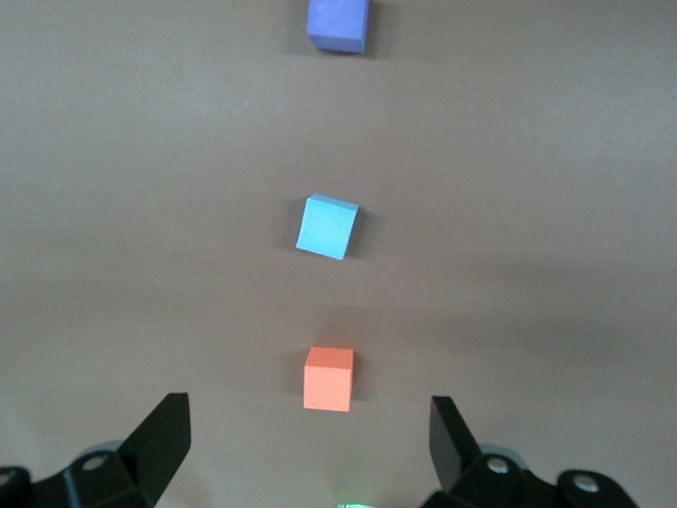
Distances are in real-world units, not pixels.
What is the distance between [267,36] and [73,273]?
1.415 ft

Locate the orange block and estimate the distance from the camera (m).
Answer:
[328,377], 0.541 m

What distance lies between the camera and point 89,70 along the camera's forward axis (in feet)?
1.717

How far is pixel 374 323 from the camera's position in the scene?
572 mm

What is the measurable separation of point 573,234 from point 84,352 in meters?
0.722

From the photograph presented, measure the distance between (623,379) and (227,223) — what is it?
0.584 metres

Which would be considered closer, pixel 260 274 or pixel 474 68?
pixel 474 68

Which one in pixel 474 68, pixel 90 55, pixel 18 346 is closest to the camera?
pixel 474 68

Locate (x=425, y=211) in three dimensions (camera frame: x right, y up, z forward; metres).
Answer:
(0.109, 0.057, 0.529)

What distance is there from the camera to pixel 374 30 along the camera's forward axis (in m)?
0.484

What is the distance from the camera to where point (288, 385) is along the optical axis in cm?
60.7

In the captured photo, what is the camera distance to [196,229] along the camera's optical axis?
0.561 meters

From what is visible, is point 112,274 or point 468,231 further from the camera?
point 112,274

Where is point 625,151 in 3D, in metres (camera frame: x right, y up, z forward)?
(0.345, 0.126, 0.492)

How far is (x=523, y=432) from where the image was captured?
1.942ft

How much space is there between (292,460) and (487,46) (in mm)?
640

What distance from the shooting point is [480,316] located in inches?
21.90

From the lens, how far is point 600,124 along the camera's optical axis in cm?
48.7
